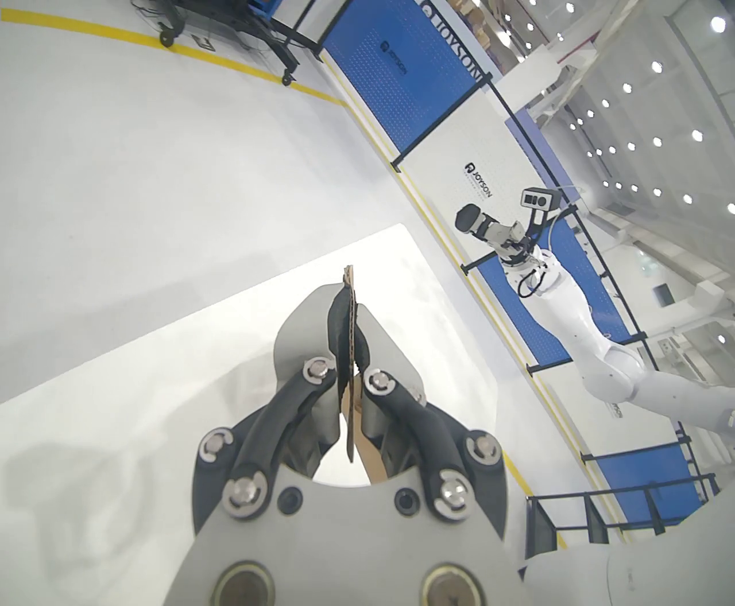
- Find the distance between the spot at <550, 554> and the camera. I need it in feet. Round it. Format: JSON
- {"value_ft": 2}
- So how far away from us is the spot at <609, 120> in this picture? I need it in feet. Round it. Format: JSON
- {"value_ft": 15}
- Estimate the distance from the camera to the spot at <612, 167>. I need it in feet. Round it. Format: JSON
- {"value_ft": 15}
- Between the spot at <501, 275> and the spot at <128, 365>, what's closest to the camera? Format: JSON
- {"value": "spot at <128, 365>"}
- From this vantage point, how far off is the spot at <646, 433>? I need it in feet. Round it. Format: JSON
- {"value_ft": 9}
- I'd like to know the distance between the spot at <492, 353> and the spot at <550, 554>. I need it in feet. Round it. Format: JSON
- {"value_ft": 8}
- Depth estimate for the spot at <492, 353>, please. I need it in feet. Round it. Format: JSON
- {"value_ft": 9}
